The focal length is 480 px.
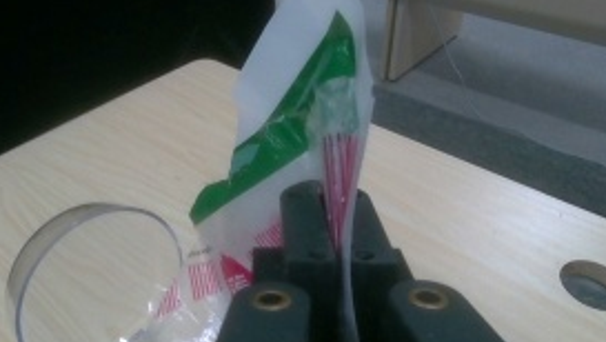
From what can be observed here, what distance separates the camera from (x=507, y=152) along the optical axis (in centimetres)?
152.6

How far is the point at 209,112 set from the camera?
0.574m

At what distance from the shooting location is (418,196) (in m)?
0.465

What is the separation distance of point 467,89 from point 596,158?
1.603 ft

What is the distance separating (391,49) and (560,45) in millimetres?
823

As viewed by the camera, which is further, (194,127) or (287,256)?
(194,127)

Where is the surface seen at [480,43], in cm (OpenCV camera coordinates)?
(74.2, -53.5, 208.8)

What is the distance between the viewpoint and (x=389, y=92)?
1.785m

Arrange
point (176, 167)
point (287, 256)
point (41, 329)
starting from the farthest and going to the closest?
point (176, 167) > point (41, 329) > point (287, 256)

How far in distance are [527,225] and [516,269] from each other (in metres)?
0.056

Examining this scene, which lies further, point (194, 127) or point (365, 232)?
point (194, 127)

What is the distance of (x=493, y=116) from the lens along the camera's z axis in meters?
1.673

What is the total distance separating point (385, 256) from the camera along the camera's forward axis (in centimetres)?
8.3

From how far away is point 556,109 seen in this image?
5.608ft

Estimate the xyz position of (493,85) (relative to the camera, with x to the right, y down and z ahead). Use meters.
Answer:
(0.698, -0.313, 1.825)

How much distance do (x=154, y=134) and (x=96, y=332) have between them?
25.3 cm

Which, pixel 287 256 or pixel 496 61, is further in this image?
pixel 496 61

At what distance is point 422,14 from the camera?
5.956 feet

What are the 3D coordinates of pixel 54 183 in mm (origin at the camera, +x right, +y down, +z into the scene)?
(-252, 12, 472)

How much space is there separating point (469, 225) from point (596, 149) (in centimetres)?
133.8

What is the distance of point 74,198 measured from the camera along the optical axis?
0.455 m

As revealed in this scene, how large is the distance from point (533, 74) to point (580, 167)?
55.6cm

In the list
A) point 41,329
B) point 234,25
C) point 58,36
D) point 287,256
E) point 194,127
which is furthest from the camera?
point 234,25
